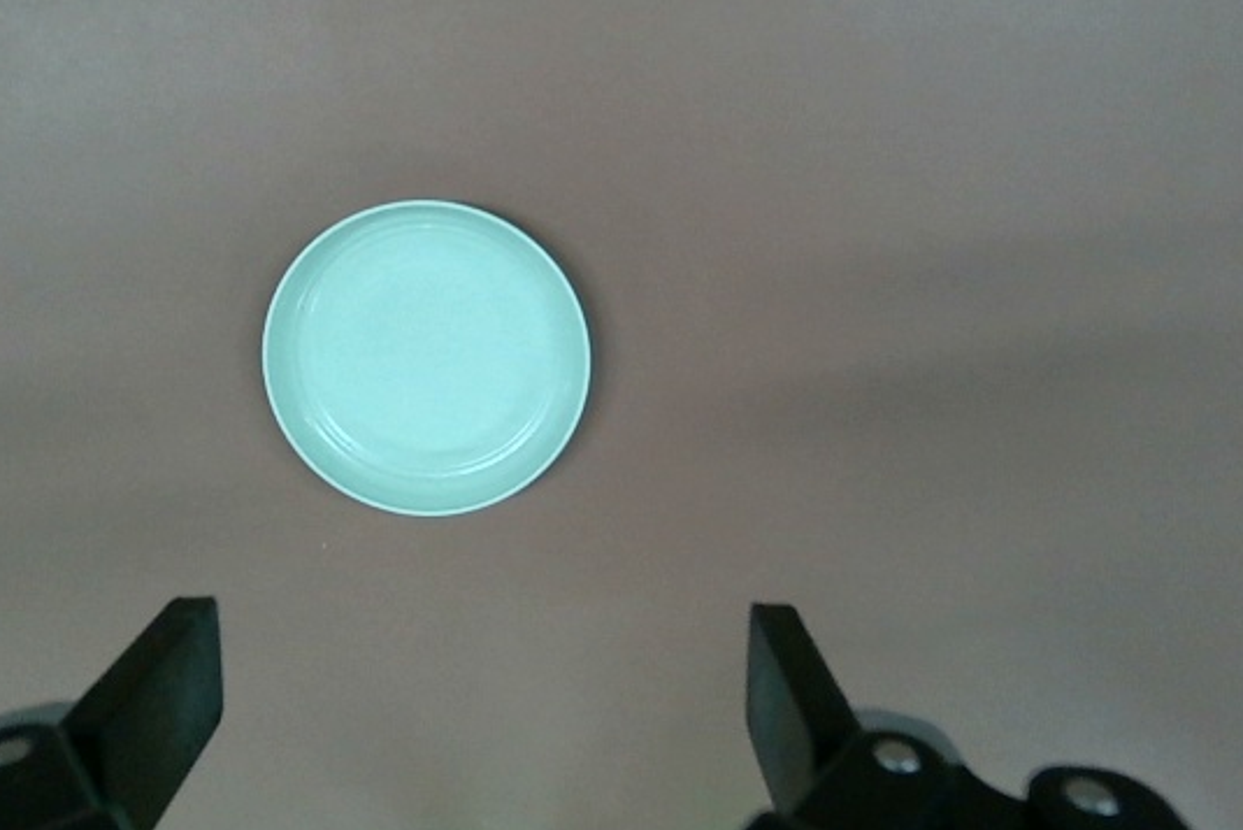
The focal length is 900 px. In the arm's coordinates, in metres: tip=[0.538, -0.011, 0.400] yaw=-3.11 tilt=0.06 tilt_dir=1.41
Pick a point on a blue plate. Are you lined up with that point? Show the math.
Blue plate: pixel (424, 340)
Spot straight below the gripper: (535, 280)
Offset right in the image ≈ -0.071 m
Offset up in the image ≈ -0.039 m
Image right, in the arm's axes = (cos(yaw), sin(yaw)) = (cos(-3.11), sin(-3.11)) = (-1.000, -0.032)
Image up, in the arm's axes = (-sin(yaw), cos(yaw)) = (0.032, -1.000)
Move = offset right × image right + offset up × image up = -0.071 × (-1.000, -0.032) + (-0.039) × (0.032, -1.000) = (0.070, 0.041) m
Target = tip + move = (0.538, -0.011) + (0.070, 0.041) = (0.608, 0.030) m
Length of the move = √(0.070² + 0.041²) = 0.081 m
Lined up (within 0.02 m)? 0.081 ≥ 0.02, so no
